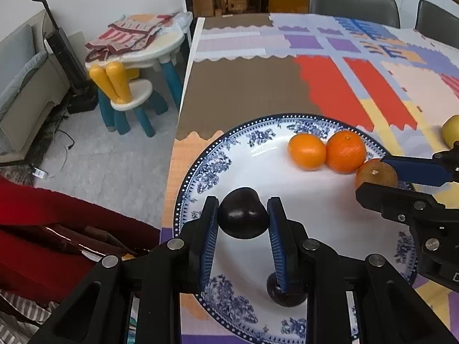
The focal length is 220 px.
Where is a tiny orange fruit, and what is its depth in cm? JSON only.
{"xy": [306, 148], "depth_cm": 18.1}
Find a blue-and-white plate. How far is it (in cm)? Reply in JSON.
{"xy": [248, 156], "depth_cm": 20.3}
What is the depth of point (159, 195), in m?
0.979
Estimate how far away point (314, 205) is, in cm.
17.4
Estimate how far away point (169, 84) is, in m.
1.111
